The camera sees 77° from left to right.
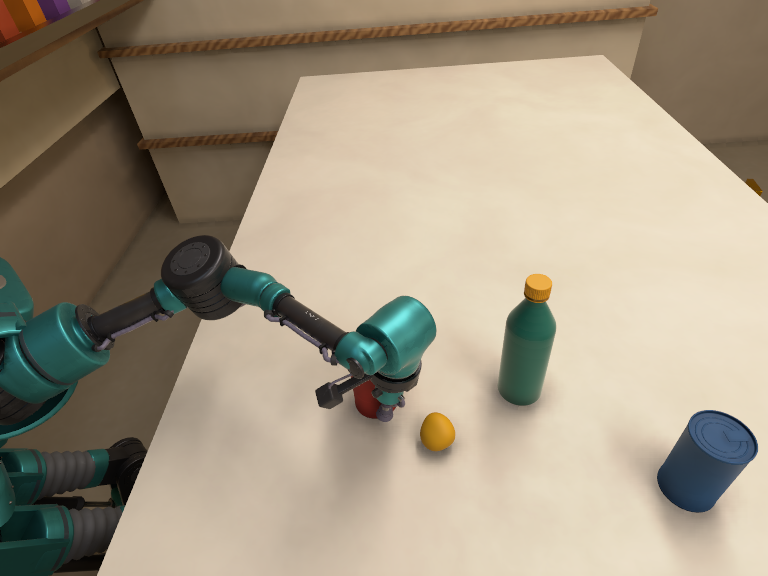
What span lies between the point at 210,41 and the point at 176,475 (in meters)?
2.122

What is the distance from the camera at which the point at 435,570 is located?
567mm

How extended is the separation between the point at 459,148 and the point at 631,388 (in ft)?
2.825

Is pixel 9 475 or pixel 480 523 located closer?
pixel 480 523

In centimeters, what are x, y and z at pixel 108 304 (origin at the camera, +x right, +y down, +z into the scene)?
(-136.1, 8.2, 238.1)

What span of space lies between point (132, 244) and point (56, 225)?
0.574m

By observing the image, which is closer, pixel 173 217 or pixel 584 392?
pixel 584 392

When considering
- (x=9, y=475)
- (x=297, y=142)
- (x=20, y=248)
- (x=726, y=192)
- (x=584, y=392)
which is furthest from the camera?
(x=20, y=248)

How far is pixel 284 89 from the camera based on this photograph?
2369 millimetres

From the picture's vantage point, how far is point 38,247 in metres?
2.080

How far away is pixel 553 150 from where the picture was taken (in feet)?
4.351

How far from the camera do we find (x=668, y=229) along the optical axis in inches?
40.31

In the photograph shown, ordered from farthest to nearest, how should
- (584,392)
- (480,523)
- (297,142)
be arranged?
(297,142) → (584,392) → (480,523)

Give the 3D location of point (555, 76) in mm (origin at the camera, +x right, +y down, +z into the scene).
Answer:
(623, -768, 1750)

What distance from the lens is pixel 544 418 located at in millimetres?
707

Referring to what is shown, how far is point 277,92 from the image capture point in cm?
237.9

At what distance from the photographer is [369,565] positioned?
1.889 ft

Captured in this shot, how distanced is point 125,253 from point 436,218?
7.318ft

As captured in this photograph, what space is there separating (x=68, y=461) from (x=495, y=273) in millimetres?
1034

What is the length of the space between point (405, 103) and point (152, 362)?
149.2 centimetres

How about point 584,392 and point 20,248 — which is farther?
point 20,248

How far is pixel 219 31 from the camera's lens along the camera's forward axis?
219.9cm

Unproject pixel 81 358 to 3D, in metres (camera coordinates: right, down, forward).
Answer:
(-0.395, 0.092, 0.629)
